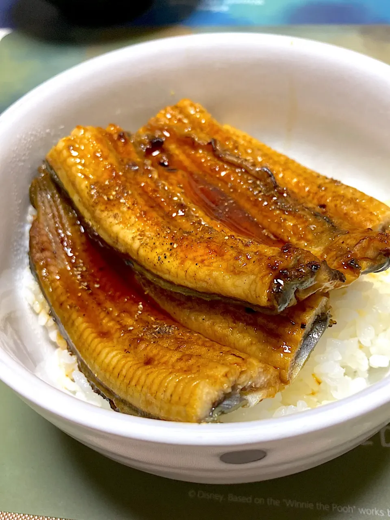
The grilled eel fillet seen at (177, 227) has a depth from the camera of 22.4 centimetres.
